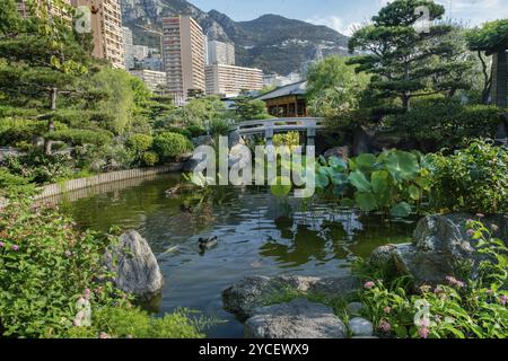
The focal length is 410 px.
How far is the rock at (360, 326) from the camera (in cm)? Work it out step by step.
Endpoints: (348, 326), (373, 326)
Physical size ≈ 20.3 cm
Apparent size = 373 - 348 = 25 px
Depth = focal length * physical size / apparent size = 410 * 20.3 / 25 = 332.9 cm
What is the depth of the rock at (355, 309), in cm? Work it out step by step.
Endpoints: (345, 308), (362, 308)
Physical size ≈ 14.9 cm
Apparent size = 362 - 345 = 17 px
Depth = focal length * physical size / apparent size = 410 * 14.9 / 17 = 359.4 cm
